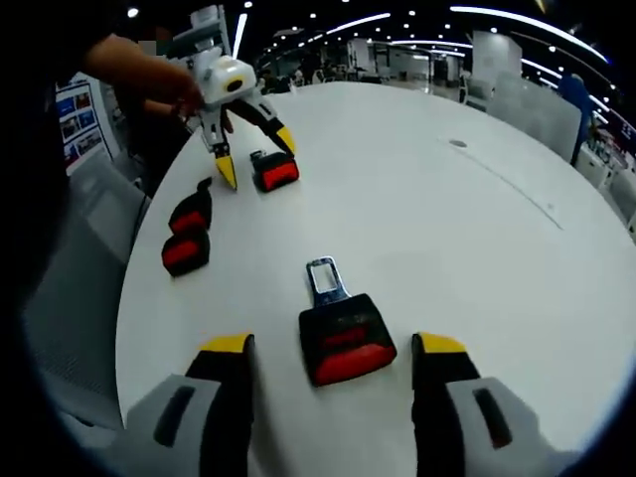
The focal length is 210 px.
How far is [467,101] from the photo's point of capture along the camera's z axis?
178.7 cm

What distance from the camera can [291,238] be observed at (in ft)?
0.638

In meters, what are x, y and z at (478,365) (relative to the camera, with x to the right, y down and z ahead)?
(0.105, 0.083, 0.095)

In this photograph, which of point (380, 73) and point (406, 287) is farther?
point (380, 73)

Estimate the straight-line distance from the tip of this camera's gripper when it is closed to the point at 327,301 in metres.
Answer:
0.026

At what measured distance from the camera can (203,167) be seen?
37.2cm

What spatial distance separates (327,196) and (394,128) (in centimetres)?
27.8

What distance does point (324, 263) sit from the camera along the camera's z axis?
16.1 centimetres

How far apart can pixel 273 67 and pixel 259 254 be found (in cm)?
626.5

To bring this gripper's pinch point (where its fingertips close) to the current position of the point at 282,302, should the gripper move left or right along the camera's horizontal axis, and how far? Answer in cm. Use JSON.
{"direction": "left", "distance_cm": 3.6}

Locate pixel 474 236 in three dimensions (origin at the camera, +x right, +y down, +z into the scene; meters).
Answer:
(0.147, -0.007, 0.168)

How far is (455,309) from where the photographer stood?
0.127 meters

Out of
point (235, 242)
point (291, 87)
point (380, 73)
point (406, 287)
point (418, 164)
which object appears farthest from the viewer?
point (380, 73)

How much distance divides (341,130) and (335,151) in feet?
0.364

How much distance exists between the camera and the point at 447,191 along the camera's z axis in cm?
21.7

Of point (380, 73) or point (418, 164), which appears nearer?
point (418, 164)

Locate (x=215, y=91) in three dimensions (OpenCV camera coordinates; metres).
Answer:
(-0.137, -0.189, 0.184)

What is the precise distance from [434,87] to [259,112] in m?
6.145

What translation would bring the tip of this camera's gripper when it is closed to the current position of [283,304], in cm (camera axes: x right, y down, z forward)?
(-3.5, -1.6, 2.5)

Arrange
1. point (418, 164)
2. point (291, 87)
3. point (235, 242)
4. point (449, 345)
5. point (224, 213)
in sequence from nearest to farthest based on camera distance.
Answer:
1. point (449, 345)
2. point (235, 242)
3. point (224, 213)
4. point (418, 164)
5. point (291, 87)

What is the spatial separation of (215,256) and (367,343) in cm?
16.8

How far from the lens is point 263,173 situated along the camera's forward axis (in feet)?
0.771

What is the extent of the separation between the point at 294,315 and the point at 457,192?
22.9cm

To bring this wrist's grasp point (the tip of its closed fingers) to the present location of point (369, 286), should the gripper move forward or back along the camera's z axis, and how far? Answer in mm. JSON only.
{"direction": "forward", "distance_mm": 26}

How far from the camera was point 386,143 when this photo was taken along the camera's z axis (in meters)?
0.322

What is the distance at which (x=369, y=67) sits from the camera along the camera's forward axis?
4.027 meters

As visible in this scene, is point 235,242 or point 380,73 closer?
point 235,242
